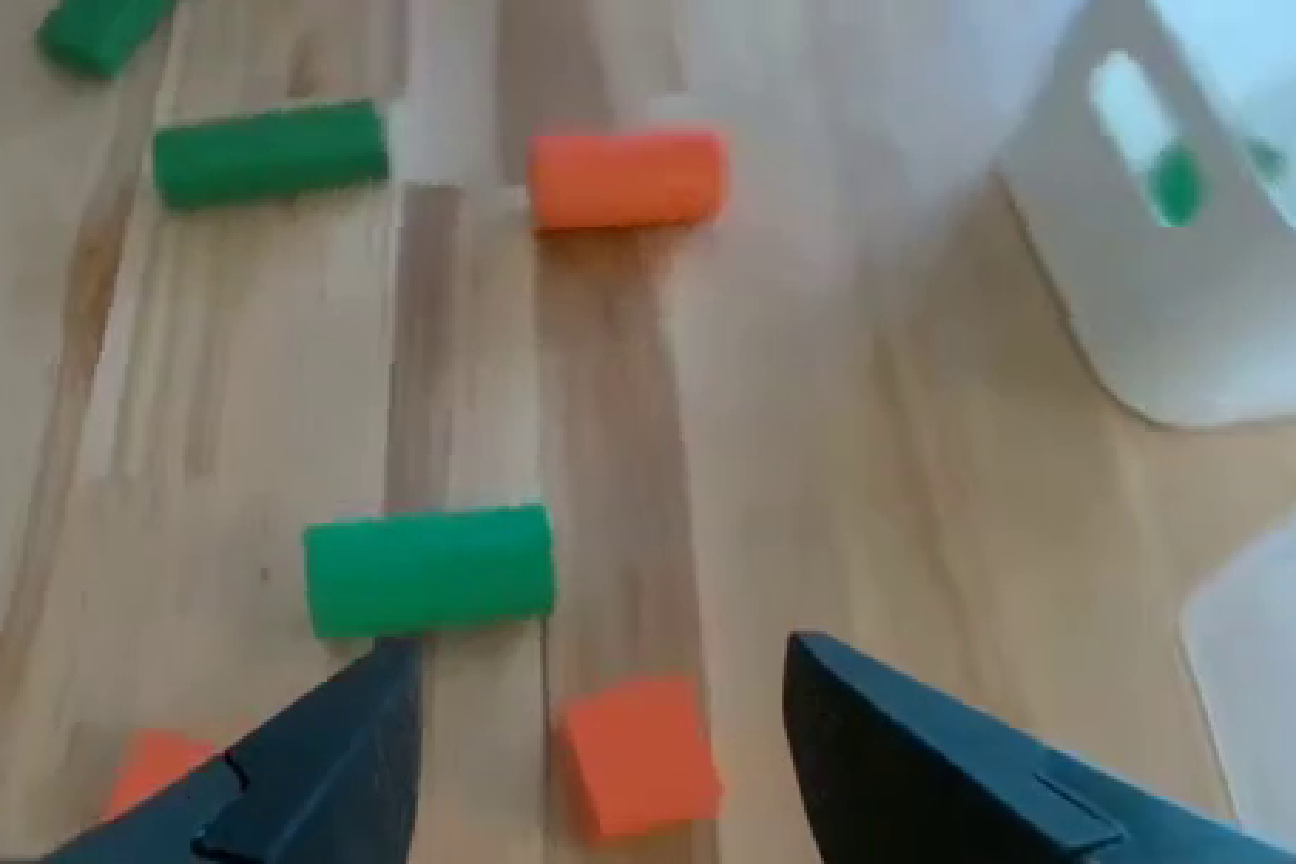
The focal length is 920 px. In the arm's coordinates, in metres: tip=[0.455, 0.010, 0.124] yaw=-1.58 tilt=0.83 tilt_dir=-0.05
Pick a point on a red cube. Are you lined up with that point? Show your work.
Red cube: at (638, 760)
Spot straight below the gripper: (539, 834)
Error right in the image ≈ 0.021 m
Error up in the image ≈ 0.012 m
Image right, in the arm's axes = (cos(yaw), sin(yaw)) = (cos(-1.58), sin(-1.58)) = (-0.009, -1.000)
Image up, in the arm's axes = (-sin(yaw), cos(yaw)) = (1.000, -0.009)
Move = error right * image right + error up * image up = 0.021 * (-0.009, -1.000) + 0.012 * (1.000, -0.009) = (0.012, -0.021) m
New position = tip + move = (0.455, 0.010) + (0.012, -0.021) = (0.467, -0.011) m
Length of the move = sqrt(0.012^2 + (-0.021)^2) = 0.024 m
Lined up (within 0.02 m)? 0.024 >= 0.02, so no
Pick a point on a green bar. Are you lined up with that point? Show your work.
Green bar: at (427, 572)
Spot straight below the gripper: (539, 834)
Error right in the image ≈ -0.030 m
Error up in the image ≈ 0.058 m
Image right, in the arm's axes = (cos(yaw), sin(yaw)) = (cos(-1.58), sin(-1.58)) = (-0.009, -1.000)
Image up, in the arm's axes = (-sin(yaw), cos(yaw)) = (1.000, -0.009)
Move = error right * image right + error up * image up = -0.030 * (-0.009, -1.000) + 0.058 * (1.000, -0.009) = (0.058, 0.029) m
New position = tip + move = (0.455, 0.010) + (0.058, 0.029) = (0.513, 0.039) m
Length of the move = sqrt(0.058^2 + 0.029^2) = 0.065 m
Lined up (within 0.02 m)? 0.065 >= 0.02, so no
